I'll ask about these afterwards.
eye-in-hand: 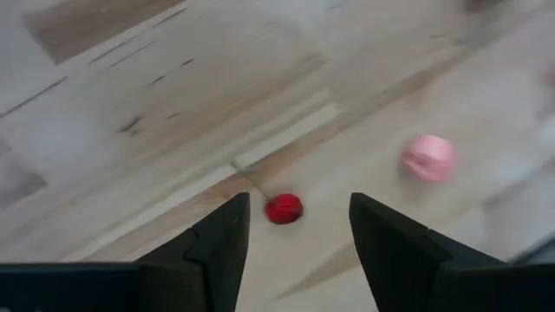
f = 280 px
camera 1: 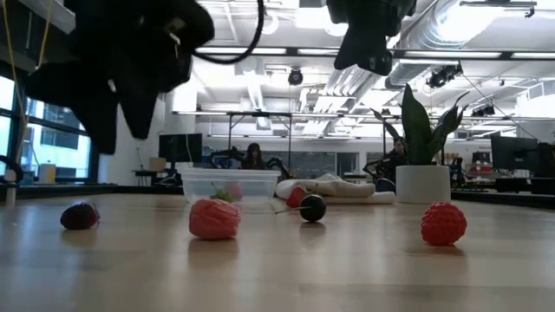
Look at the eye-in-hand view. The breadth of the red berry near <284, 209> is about 2.4 cm.
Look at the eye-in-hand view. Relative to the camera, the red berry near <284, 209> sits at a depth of 16.6 cm.
